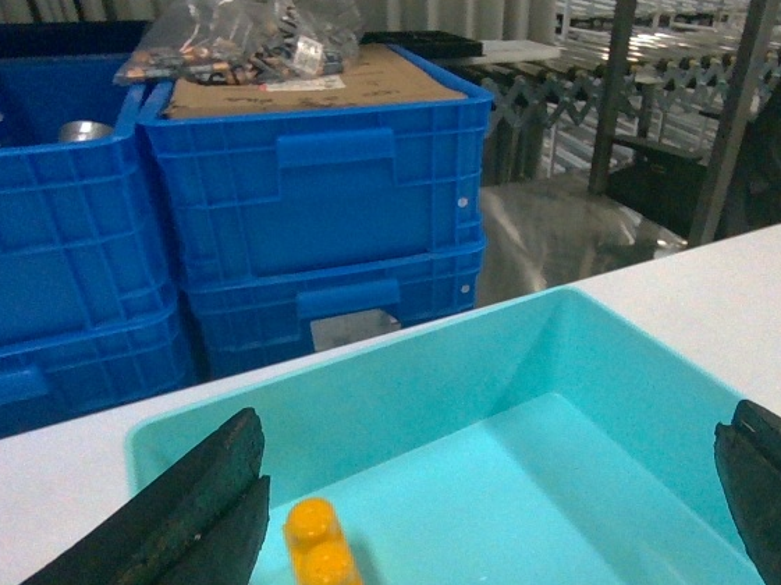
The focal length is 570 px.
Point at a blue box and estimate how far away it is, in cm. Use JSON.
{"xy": [316, 190], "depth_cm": 52.8}
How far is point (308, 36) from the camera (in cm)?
68.8
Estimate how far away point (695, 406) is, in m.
0.355
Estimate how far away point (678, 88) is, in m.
1.837
